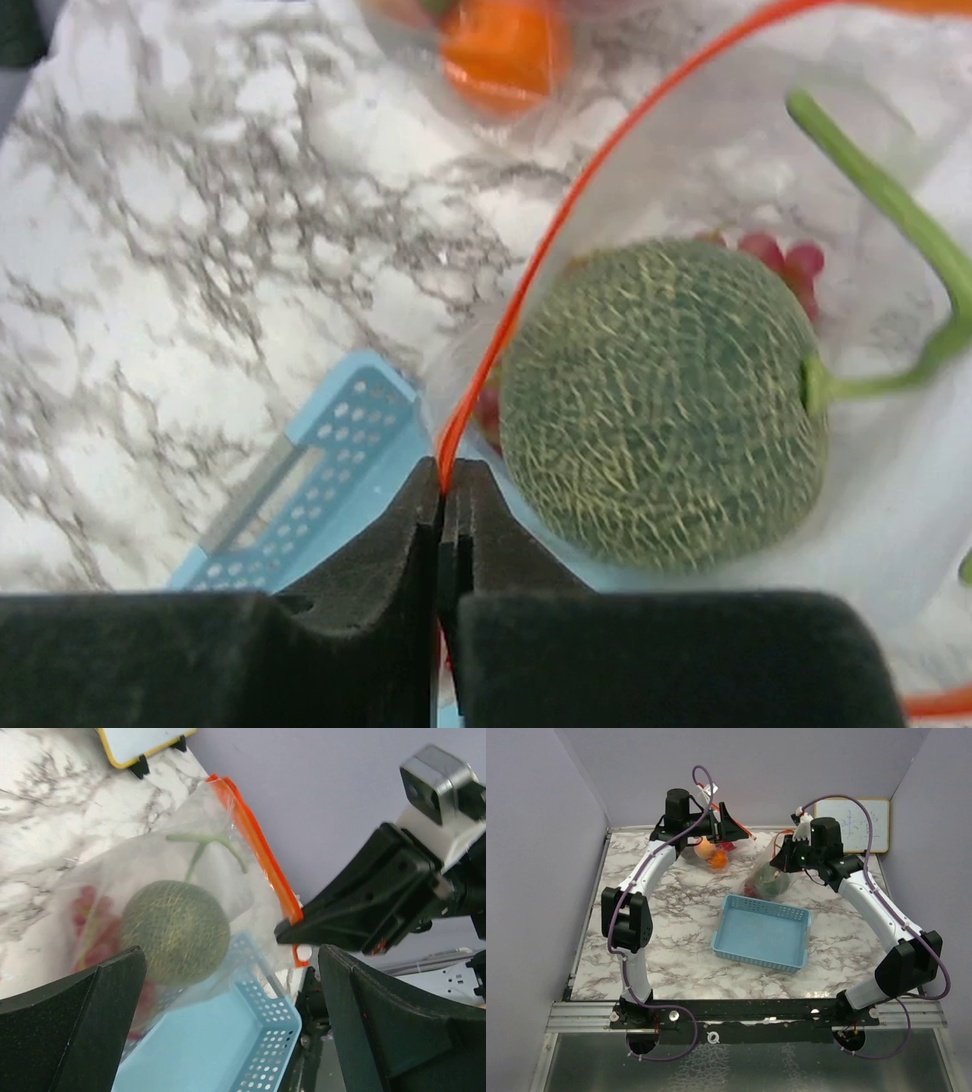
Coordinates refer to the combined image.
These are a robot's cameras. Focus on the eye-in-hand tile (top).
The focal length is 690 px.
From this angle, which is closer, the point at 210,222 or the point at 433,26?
the point at 433,26

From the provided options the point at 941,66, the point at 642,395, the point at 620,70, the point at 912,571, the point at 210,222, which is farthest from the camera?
the point at 210,222

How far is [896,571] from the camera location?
31.5 cm

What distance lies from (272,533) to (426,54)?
0.29 m

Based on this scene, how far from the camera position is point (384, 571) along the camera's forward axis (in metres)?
0.08

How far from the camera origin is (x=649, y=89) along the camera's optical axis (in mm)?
398

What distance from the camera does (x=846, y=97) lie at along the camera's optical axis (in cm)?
35.7

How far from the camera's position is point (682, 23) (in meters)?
0.40

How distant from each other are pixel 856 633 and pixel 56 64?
74.3 cm

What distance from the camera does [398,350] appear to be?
0.43m

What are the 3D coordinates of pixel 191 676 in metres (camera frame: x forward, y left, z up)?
(0.031, 0.014, -0.015)

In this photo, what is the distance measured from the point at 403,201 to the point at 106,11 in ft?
1.18

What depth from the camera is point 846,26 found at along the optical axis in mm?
363

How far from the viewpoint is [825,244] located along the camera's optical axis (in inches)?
13.78

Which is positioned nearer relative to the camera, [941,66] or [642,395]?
[642,395]

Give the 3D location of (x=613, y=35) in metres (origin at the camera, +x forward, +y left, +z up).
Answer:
(0.411, -0.075, 0.195)

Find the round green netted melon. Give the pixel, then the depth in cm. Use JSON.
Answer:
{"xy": [663, 400], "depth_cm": 20.9}

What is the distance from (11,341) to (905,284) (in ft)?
2.13
